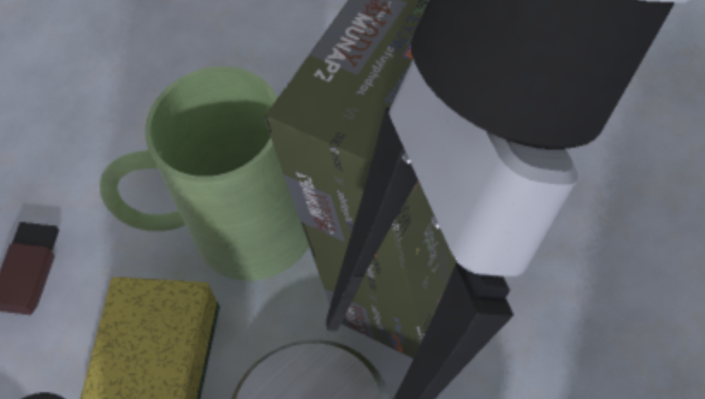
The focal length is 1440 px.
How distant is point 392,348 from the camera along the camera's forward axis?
791 mm

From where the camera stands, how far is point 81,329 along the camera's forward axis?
827 millimetres

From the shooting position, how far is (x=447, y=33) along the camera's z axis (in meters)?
0.439

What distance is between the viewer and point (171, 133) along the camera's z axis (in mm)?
786

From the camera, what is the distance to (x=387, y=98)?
0.626 m

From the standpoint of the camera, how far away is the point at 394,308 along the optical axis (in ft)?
2.423

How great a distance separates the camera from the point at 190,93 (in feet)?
2.557

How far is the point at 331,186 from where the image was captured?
65.4 cm
